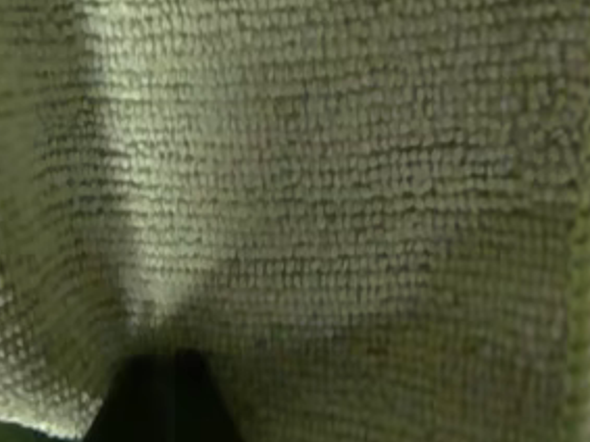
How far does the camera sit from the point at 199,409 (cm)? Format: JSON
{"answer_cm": 7.6}
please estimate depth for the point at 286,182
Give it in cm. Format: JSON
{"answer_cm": 7.9}
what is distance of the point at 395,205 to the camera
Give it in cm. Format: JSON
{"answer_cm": 8.1}
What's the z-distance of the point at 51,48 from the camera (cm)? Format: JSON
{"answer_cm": 7.4}
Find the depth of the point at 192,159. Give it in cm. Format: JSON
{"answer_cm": 7.9}
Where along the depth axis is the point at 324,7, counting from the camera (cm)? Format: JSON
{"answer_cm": 7.1}
